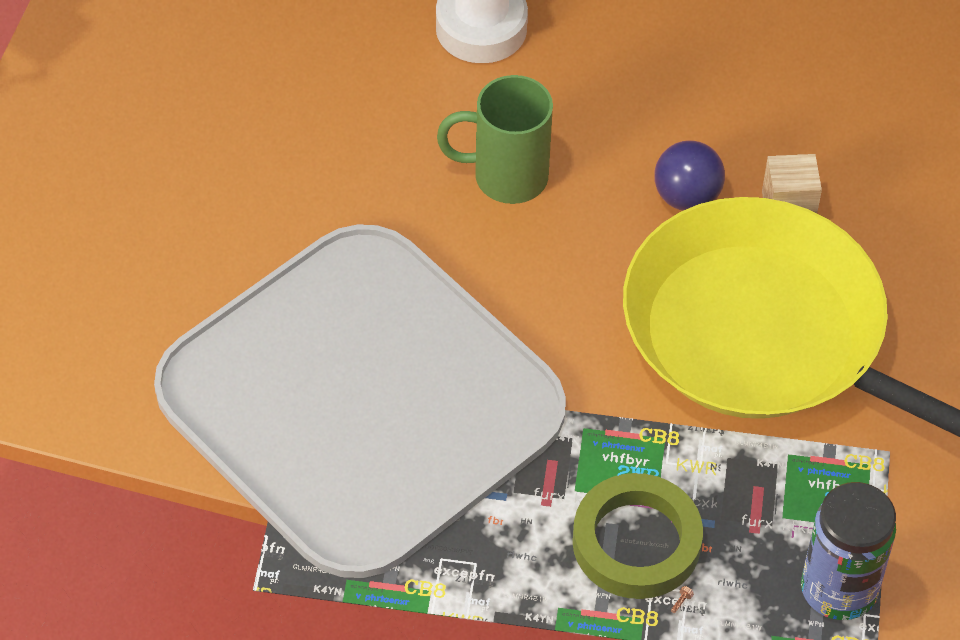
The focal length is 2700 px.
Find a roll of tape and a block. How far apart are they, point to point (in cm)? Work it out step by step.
Roll of tape: pixel (624, 574), depth: about 231.0 cm
Block: pixel (793, 180), depth: about 251.6 cm
Difference across the image: about 38.6 cm
Depth difference = 251.6 - 231.0 = 20.6 cm
Total distance = sqrt(difference across the image^2 + depth difference^2) = sqrt(38.6^2 + 20.6^2) = 43.8 cm
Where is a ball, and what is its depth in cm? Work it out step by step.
Pixel: (689, 174)
Opposite edges: (656, 184), (722, 162)
Span in pixels = sqrt((722 - 656)^2 + (184 - 162)^2) = 70 px
True span: about 6.4 cm
Distance = focal length * true span / span in pixels = 2700 * 6.4 / 70 = 246.9 cm
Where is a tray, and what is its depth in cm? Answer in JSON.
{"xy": [359, 399], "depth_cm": 243.2}
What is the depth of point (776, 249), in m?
2.53
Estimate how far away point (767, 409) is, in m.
2.43
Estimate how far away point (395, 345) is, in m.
2.46
